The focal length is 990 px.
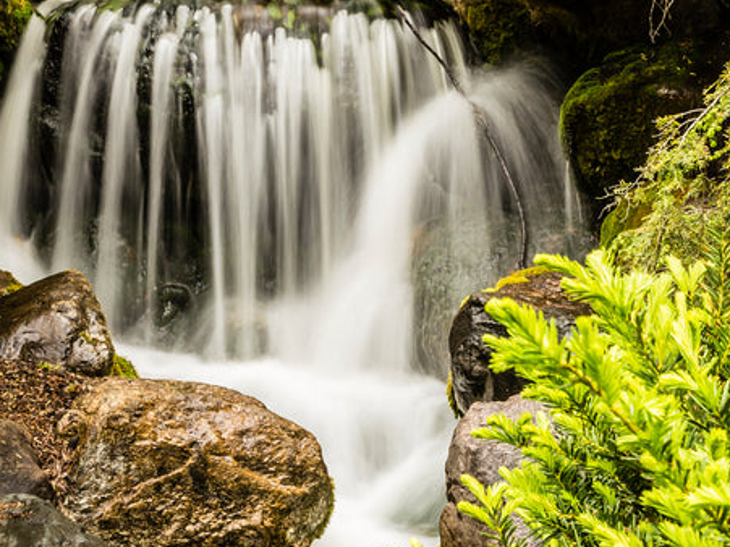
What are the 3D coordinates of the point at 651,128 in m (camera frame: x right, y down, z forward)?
(2.54, -1.29, 9.69)

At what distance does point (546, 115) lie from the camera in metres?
10.5

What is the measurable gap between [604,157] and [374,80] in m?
2.31

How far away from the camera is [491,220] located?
32.2 ft

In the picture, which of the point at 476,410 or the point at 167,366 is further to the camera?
the point at 167,366

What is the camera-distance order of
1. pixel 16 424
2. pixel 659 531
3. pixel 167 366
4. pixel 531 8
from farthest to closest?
pixel 531 8 > pixel 167 366 > pixel 16 424 > pixel 659 531

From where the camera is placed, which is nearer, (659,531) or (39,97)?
(659,531)

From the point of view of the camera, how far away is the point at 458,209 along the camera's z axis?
987cm

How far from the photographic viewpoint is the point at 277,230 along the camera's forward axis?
9.83m

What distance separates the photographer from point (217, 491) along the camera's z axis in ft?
20.8

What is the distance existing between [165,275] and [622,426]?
862 cm

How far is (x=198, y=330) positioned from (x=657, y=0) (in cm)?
537

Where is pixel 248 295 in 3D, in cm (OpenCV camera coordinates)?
(-116, 22, 967)

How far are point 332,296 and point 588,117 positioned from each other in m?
2.93

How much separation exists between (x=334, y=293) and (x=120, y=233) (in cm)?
220

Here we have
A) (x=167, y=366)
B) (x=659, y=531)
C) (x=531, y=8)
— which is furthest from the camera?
(x=531, y=8)

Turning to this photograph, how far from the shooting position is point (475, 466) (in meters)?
6.38

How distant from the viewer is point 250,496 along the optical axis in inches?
252

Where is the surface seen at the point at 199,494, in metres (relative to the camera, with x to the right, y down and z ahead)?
(-1.08, 1.45, 6.30)

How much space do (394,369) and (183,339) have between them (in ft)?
6.64

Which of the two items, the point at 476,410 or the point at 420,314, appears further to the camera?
the point at 420,314

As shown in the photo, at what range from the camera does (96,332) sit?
7.51 meters

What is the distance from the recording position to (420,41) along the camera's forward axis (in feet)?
34.6
